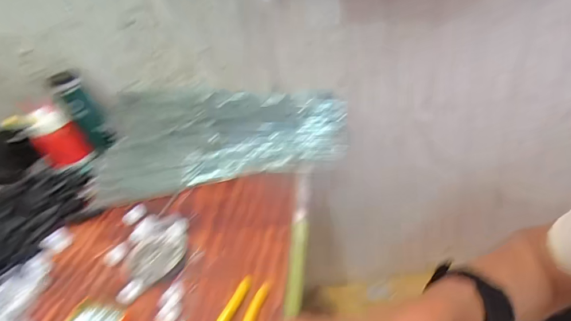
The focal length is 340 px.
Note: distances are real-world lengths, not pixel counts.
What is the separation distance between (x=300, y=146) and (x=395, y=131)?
255mm

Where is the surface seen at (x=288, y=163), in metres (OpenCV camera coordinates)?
(0.006, 0.005, 0.609)

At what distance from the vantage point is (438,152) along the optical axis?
795 mm

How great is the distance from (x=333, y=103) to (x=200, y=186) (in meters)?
0.296

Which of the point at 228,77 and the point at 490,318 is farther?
the point at 228,77

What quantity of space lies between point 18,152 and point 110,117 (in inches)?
10.51

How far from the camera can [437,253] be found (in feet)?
3.291

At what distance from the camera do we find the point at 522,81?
65.6 cm

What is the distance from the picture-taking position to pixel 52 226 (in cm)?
57.3

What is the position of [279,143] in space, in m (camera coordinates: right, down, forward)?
(-0.011, -0.033, 0.650)

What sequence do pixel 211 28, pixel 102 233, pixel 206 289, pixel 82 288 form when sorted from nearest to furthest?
1. pixel 206 289
2. pixel 82 288
3. pixel 102 233
4. pixel 211 28

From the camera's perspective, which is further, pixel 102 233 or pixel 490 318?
pixel 102 233

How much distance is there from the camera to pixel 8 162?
791 mm

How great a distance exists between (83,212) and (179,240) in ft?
0.744

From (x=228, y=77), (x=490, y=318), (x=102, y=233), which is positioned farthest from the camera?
(x=228, y=77)

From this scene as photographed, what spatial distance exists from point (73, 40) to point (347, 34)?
0.561 metres

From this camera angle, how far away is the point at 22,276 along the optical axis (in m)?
0.501

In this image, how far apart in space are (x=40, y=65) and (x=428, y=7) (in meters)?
0.814

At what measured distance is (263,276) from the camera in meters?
0.424

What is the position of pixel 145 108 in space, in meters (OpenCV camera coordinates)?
(-0.297, -0.111, 0.725)

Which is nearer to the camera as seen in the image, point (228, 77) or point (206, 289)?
point (206, 289)

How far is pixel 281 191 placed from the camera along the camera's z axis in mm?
578

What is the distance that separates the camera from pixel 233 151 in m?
0.655
